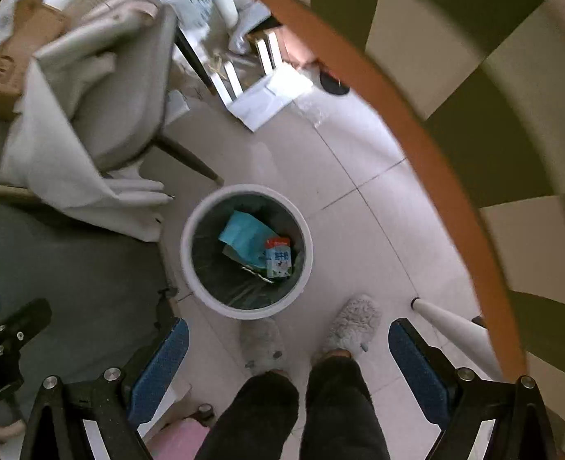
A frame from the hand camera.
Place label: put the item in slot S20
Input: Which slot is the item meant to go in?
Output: S20
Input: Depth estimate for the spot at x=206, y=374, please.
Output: 707 millimetres.
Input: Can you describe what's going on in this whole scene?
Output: The view looks down at a tiled floor where a round, white-rimmed container holds a few discarded-looking items, including something teal. Someone in dark trousers and fuzzy grey slippers stands beside it, with blue-padded gripper fingers showing at the lower edges. A grey chair draped with pale fabric is on the left, and a checkered surface with a brown edge is on the right.
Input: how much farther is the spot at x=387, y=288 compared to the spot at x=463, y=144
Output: 559 millimetres.
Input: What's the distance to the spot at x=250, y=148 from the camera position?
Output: 740 millimetres.
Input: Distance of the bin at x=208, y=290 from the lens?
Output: 473 millimetres.
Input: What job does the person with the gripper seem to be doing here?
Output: Possibly putting rubbish in a bin
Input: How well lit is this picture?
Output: Fairly dim indoors, with brighter floor towards the right
